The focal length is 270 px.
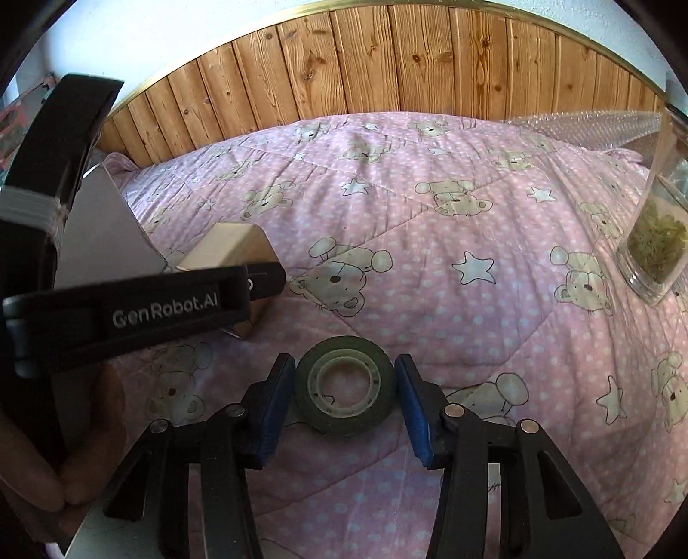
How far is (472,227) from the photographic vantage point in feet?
0.576

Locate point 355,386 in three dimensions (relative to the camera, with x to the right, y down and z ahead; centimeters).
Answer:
(0.5, 4.5, 12.0)

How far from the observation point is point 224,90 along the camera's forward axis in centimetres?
36.0

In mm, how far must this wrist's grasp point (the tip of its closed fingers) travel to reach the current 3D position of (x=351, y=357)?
8

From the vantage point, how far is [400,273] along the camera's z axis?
0.160 meters

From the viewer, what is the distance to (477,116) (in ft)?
1.075

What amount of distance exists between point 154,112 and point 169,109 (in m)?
0.059

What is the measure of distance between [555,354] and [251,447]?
15.0 centimetres

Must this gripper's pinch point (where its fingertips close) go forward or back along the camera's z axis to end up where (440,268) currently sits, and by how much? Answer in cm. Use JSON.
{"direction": "forward", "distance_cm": 2.8}

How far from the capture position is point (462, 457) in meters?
0.055

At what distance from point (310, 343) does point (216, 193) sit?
24.6 cm

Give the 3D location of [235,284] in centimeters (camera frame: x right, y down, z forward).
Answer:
(-3.4, -0.2, 7.8)

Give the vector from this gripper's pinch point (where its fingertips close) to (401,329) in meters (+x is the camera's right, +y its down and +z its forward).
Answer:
(0.029, -0.016, 0.007)

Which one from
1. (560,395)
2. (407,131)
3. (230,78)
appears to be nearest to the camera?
(560,395)

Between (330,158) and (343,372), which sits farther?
(330,158)

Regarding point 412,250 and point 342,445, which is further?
point 412,250

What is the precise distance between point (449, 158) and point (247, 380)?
0.280 m

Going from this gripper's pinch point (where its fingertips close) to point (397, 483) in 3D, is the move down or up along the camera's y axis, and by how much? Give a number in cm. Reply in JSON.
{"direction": "down", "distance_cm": 4.5}

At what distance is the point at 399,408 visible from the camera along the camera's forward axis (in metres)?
0.111

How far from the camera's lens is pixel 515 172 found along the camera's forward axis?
0.219m

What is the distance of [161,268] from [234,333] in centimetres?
13.6

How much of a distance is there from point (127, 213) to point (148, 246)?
1.53 inches

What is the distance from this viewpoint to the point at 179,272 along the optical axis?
0.062m

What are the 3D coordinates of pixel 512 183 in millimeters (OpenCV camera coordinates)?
(166, -106, 206)

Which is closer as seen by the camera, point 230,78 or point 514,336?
point 514,336

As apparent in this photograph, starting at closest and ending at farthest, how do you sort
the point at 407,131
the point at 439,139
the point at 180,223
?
the point at 180,223, the point at 439,139, the point at 407,131

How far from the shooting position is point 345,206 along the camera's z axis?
0.212 metres
